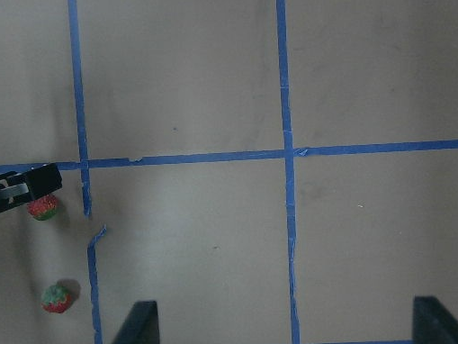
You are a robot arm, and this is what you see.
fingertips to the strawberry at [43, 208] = 0.41 m.
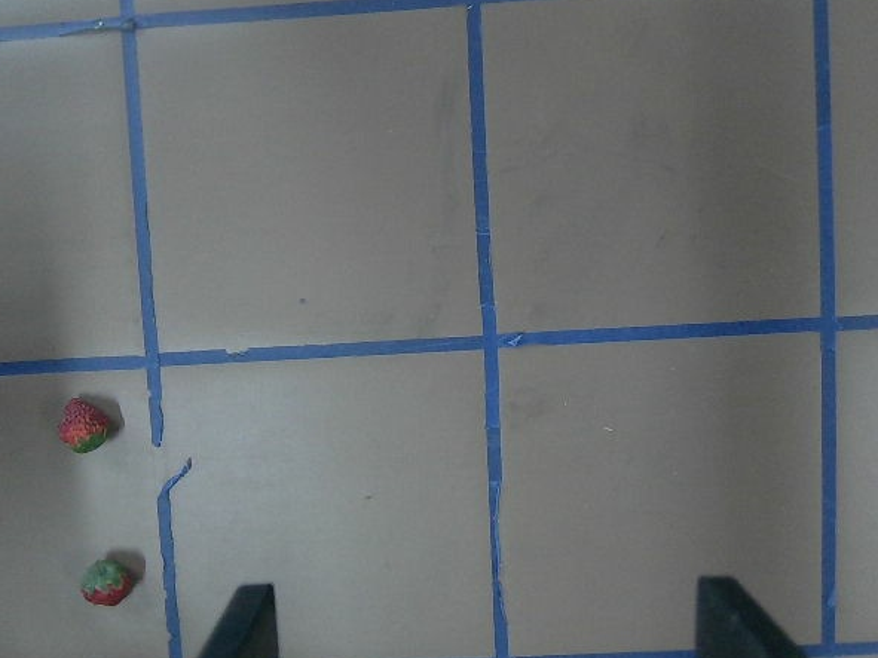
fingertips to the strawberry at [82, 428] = 0.42 m.
